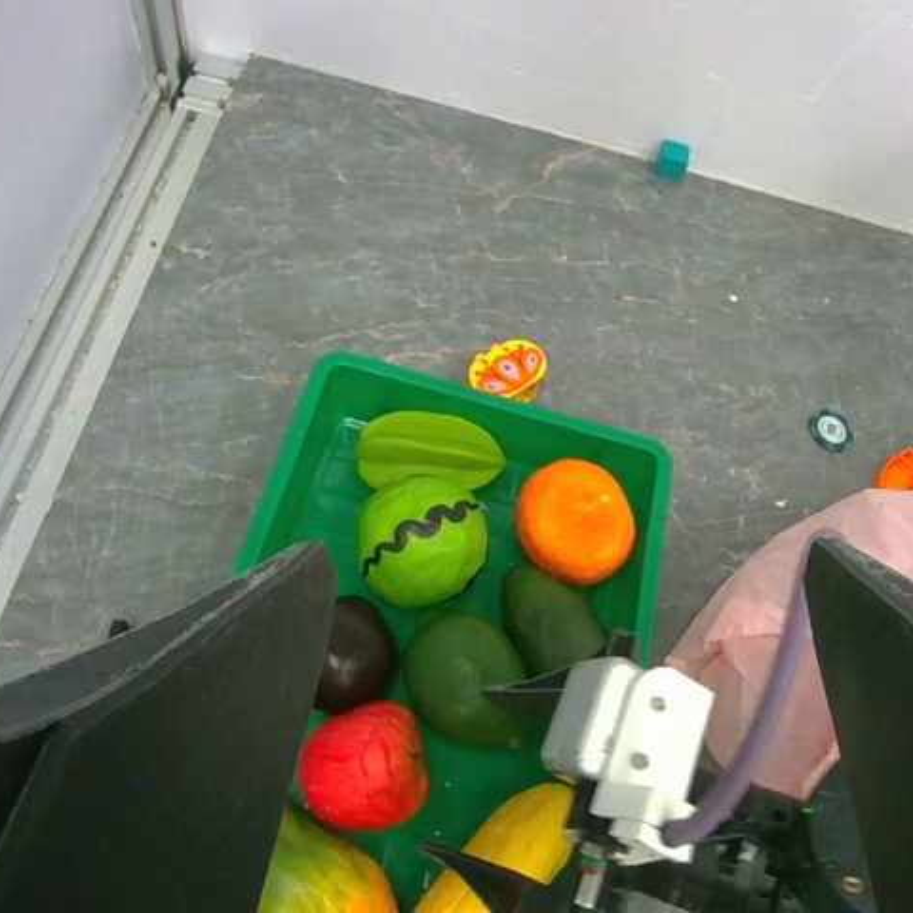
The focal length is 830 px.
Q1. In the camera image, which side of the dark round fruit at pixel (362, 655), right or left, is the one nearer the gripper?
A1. right

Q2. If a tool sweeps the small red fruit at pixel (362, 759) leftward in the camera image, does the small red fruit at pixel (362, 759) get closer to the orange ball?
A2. no

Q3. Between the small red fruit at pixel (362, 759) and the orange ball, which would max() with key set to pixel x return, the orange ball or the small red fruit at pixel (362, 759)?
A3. the orange ball

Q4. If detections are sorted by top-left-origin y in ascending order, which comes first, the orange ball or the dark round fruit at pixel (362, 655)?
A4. the orange ball

